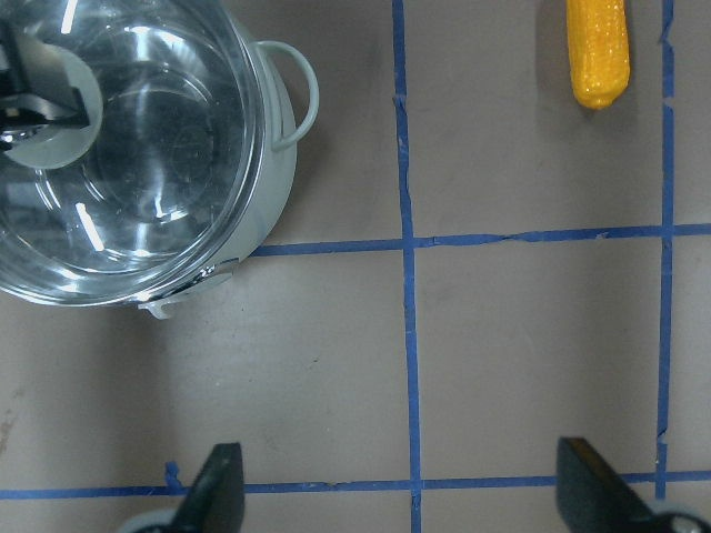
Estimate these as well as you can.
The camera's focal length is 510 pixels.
[INFO] distance camera to the spot at (508, 509): 50.4 cm.
[INFO] depth diff the spot at (142, 402) - the spot at (239, 188): 15.3 cm.
[INFO] the spot at (521, 491) → the spot at (508, 509) length: 2.2 cm.
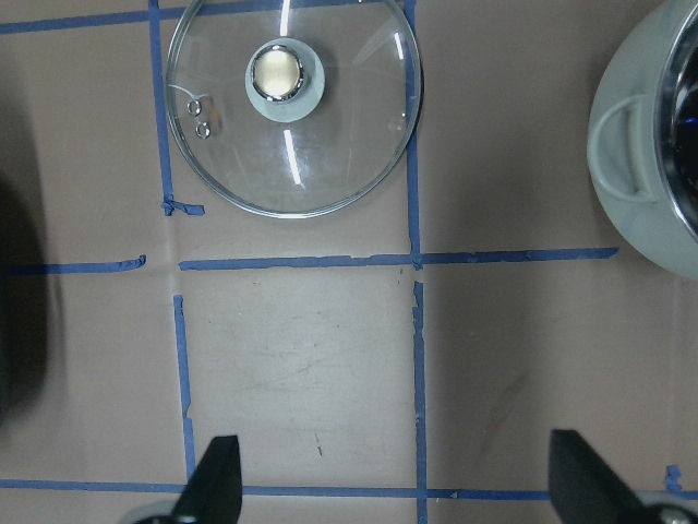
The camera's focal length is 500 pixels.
[INFO] distance camera to the spot at (598, 37): 43.9 cm.
[INFO] the spot at (492, 502) → the spot at (72, 191) length: 52.0 cm.
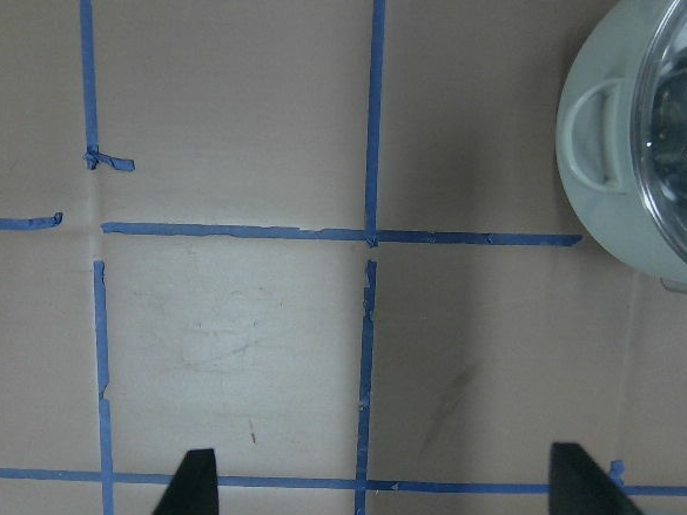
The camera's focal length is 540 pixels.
[INFO] distance camera to the spot at (459, 512): 51.8 cm.
[INFO] the spot at (226, 189) → the spot at (45, 510) length: 35.7 cm.
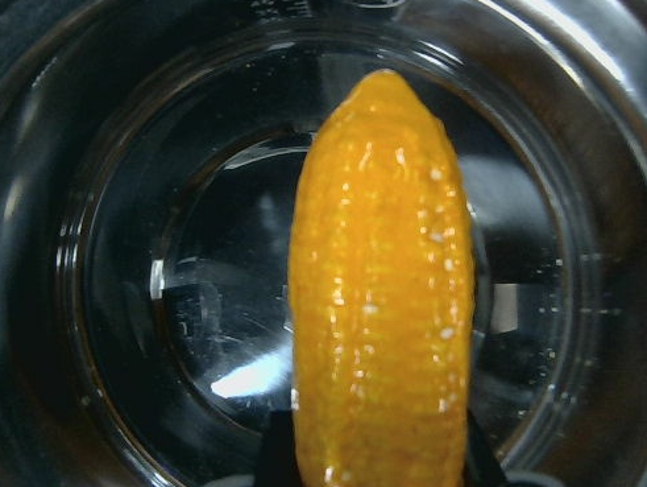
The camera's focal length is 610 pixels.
[INFO] distance camera to the spot at (551, 255): 21.5 cm.
[INFO] the spot at (496, 452) → the spot at (572, 56) length: 13.6 cm.
